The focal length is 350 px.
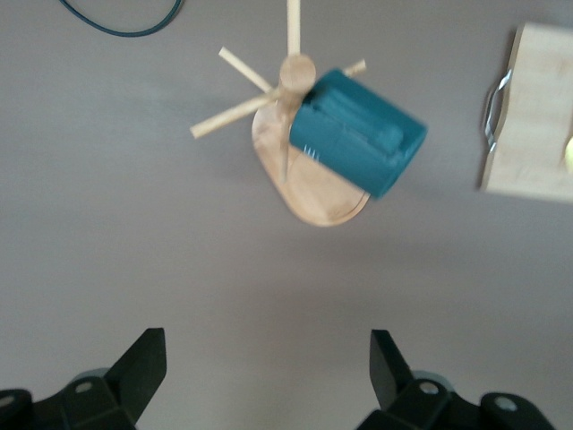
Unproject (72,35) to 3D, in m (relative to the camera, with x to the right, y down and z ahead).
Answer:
(-0.302, -0.256, 0.480)

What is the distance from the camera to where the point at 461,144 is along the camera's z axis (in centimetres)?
53.8

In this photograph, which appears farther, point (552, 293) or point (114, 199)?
point (552, 293)

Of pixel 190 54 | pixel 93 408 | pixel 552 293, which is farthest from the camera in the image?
pixel 552 293

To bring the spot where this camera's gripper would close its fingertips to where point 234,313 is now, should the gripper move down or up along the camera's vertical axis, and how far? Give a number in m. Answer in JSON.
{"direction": "down", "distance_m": 0.094}

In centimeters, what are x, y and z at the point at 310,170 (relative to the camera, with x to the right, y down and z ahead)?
(3.1, -7.2, 52.3)

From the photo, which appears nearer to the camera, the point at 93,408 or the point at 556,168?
the point at 93,408

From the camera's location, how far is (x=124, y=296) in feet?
1.81

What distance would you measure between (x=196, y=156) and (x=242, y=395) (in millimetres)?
410

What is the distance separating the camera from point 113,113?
50.2 cm

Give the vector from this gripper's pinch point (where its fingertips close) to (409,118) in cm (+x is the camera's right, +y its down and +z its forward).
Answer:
(10.5, -14.1, 10.9)

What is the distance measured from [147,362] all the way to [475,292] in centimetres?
59.1

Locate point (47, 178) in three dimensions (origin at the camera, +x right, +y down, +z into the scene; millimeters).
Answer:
(-361, -60, 513)

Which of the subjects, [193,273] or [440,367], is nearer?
[193,273]

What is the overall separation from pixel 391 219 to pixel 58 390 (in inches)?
24.38

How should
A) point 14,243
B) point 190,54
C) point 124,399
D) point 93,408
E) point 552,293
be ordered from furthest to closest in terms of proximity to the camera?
point 552,293 → point 14,243 → point 190,54 → point 124,399 → point 93,408

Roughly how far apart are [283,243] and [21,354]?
46.3 centimetres

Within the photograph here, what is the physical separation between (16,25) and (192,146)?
0.28m

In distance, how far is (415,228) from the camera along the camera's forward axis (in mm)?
559

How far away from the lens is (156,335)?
0.468 feet

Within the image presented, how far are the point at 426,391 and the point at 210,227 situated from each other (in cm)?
46.9

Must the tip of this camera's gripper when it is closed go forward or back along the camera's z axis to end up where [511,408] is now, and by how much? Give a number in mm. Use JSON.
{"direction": "back", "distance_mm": 71}

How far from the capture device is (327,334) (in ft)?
1.92

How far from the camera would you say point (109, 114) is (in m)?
0.50

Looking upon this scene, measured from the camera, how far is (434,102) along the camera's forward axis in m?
0.52

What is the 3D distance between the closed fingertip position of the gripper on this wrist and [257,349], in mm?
450

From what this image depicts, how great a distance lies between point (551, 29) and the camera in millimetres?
505
